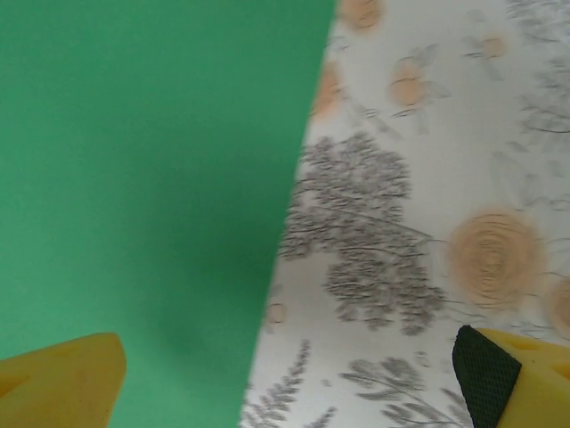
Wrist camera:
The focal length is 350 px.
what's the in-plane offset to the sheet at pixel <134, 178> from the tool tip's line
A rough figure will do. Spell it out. left fifty-nine millimetres and up twenty-eight millimetres
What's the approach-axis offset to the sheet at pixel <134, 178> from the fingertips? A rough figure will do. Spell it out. fifty-six millimetres
